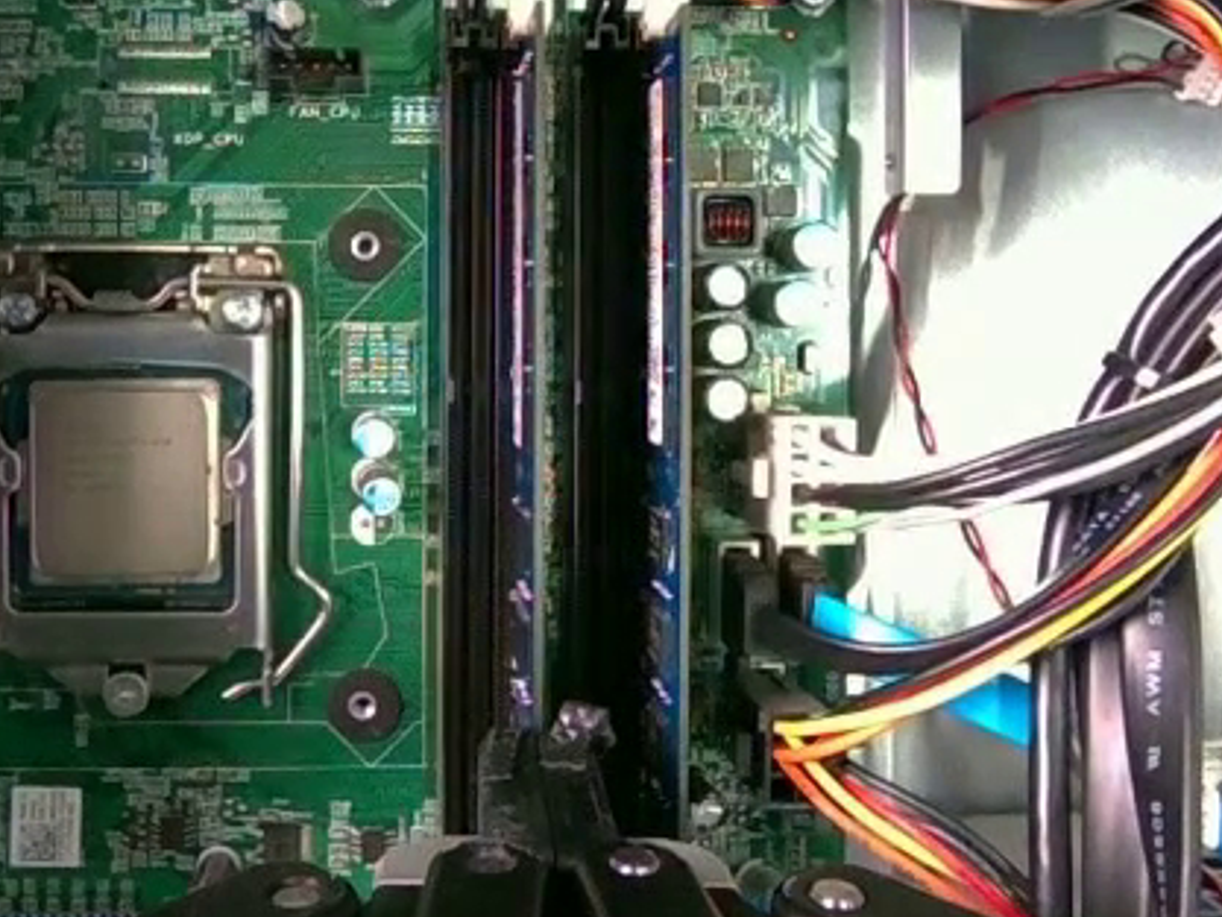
* **width across the square silver processor socket located at x=121, y=449:** 30 millimeters
* **camera-to-CPU socket located at x=139, y=367 distance:** 183 millimeters
